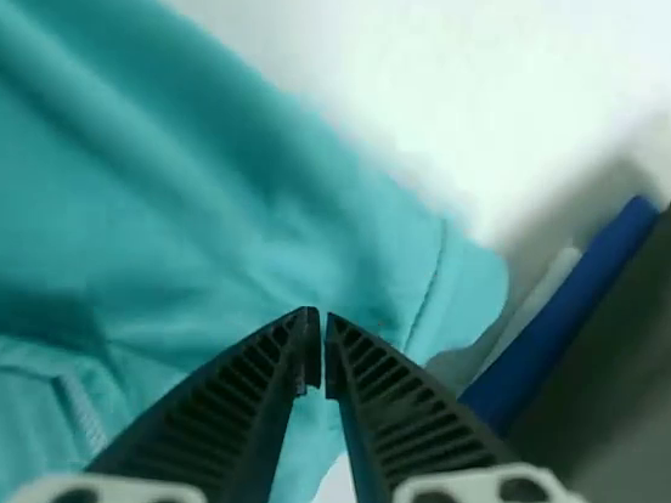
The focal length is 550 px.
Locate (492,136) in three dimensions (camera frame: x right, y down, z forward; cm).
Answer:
(4.9, -3.6, 17.1)

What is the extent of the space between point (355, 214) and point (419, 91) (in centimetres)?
4.4

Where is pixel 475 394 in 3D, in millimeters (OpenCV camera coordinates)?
(42, 42, 162)

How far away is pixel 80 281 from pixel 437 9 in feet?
0.423

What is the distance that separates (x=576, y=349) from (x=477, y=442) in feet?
0.248

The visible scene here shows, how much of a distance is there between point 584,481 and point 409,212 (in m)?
0.084

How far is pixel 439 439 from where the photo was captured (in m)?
0.089

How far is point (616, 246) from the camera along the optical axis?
0.165 m

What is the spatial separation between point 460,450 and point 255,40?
4.82 inches

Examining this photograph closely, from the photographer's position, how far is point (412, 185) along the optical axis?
17.1 cm

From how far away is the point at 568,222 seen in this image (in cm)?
18.0

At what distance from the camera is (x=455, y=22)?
16.2cm

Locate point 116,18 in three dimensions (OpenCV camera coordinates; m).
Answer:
(-0.056, -0.060, 0.142)

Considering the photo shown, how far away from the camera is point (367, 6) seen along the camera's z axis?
158mm

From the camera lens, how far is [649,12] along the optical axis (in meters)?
0.169

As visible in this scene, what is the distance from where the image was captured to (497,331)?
0.184 metres

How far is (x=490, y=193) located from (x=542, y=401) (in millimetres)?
65

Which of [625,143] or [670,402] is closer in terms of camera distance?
[670,402]

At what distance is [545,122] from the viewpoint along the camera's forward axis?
17.2cm
